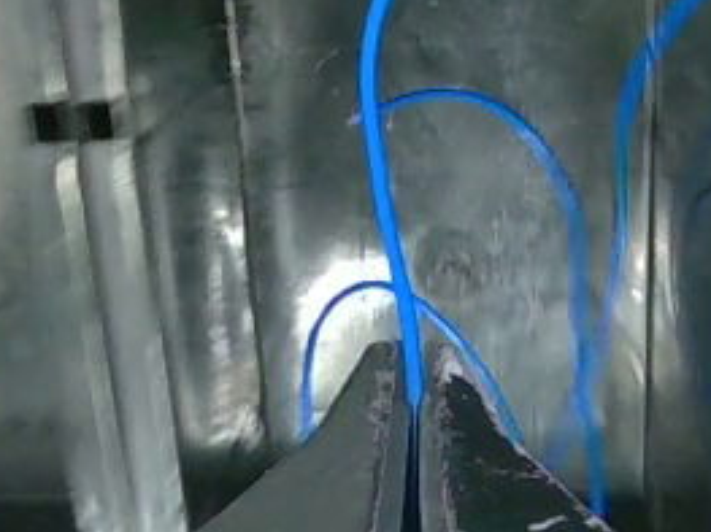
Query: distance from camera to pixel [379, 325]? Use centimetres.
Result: Approximately 27.0 centimetres
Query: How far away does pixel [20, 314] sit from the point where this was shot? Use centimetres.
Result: Approximately 27.8 centimetres
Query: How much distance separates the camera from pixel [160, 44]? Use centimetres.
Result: Approximately 19.7 centimetres
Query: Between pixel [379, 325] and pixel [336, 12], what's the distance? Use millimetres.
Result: Approximately 79 millimetres
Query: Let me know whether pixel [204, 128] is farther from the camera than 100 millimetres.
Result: Yes
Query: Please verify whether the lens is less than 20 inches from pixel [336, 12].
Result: Yes
